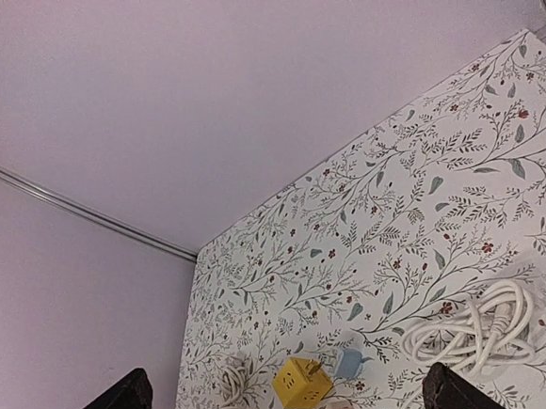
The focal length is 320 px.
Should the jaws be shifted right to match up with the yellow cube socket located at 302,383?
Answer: Yes.
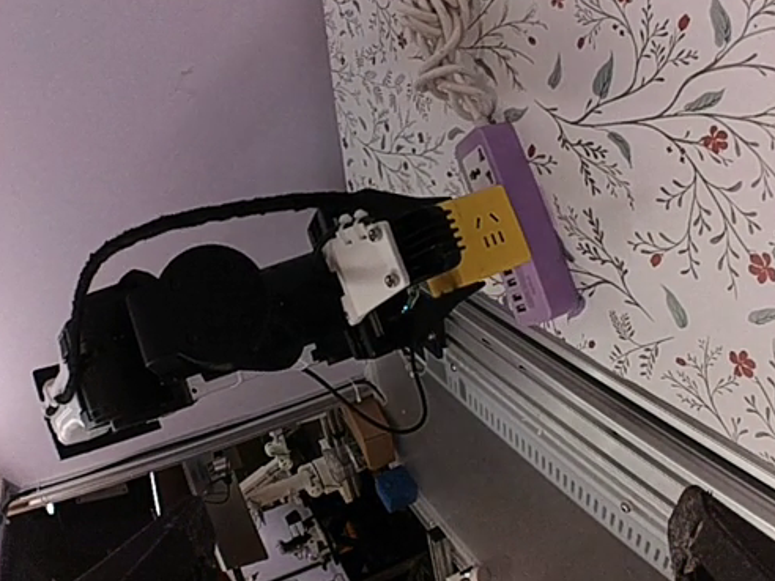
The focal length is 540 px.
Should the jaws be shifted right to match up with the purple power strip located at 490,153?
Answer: Yes.
